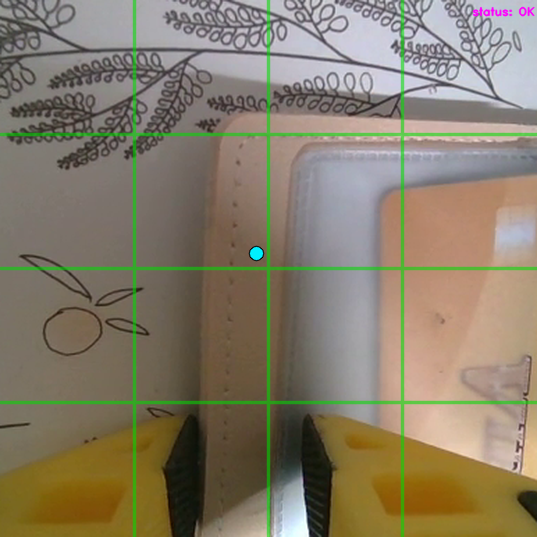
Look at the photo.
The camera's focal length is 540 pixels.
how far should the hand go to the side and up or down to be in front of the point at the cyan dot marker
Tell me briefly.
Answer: Just 0.1 centimeters right and 3.4 centimeters up.
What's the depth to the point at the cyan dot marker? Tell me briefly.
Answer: Estimated at 8.3 centimeters.
